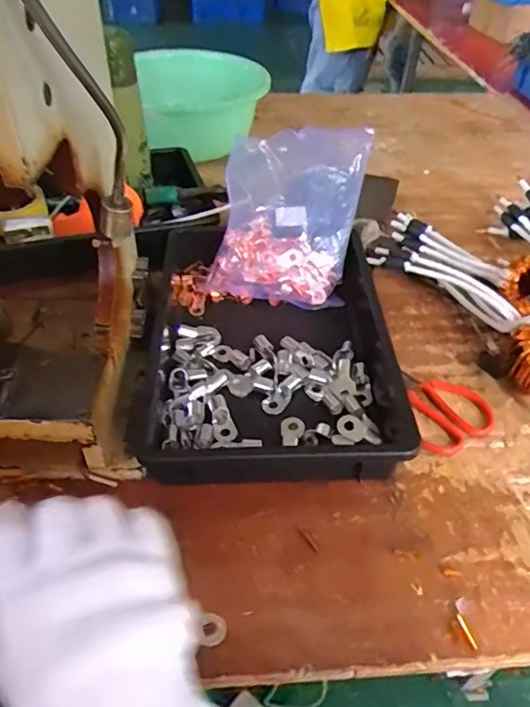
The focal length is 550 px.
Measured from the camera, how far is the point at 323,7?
204.9 cm

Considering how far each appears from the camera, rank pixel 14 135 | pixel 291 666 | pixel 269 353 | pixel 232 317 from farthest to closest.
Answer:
1. pixel 232 317
2. pixel 269 353
3. pixel 291 666
4. pixel 14 135

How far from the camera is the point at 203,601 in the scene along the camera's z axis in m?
0.436

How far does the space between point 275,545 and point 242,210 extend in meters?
0.441

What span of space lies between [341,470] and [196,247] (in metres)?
0.378

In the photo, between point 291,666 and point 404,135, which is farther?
point 404,135

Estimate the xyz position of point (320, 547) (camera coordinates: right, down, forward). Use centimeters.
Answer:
(4.8, 16.7, 47.4)

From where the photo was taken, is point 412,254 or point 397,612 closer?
point 397,612

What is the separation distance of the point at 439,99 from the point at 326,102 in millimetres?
271

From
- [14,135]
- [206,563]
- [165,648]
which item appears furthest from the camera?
[206,563]

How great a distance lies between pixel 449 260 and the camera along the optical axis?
73.5 centimetres

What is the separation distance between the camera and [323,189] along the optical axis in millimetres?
666

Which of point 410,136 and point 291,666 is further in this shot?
point 410,136

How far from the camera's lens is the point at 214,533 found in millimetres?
479

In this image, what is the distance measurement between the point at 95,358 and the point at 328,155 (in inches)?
15.02

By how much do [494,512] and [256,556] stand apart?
0.221 meters

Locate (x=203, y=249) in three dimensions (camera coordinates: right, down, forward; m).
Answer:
(-0.082, -0.139, 0.738)

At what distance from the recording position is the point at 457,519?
1.635 ft

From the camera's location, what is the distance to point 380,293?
0.737m

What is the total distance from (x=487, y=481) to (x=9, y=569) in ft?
1.388

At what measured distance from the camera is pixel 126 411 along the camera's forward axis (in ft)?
1.846

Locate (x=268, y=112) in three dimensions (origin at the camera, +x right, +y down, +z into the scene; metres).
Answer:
(0.006, -0.490, 1.122)

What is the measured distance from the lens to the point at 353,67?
2274 mm
